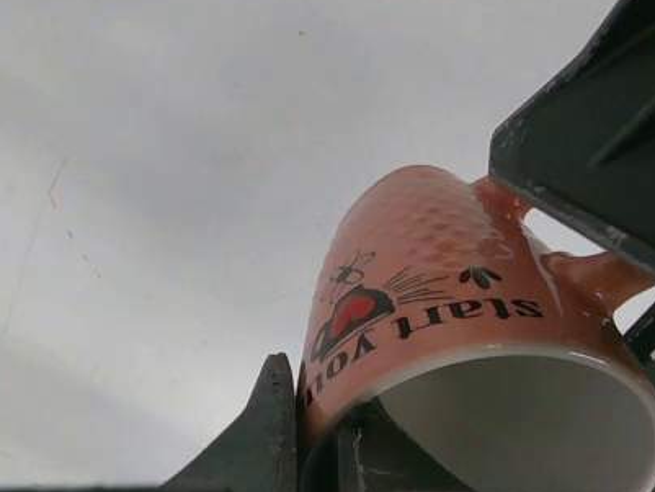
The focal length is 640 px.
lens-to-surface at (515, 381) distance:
15.5 centimetres.
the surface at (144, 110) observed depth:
33.1 centimetres.
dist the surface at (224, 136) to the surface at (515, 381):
22.2 centimetres.
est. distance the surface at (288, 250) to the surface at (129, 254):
9.0 centimetres.
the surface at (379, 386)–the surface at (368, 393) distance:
0.2 centimetres.
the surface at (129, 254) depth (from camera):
35.9 centimetres.
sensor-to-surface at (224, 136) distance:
33.3 centimetres.
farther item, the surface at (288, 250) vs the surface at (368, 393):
The surface at (288, 250).
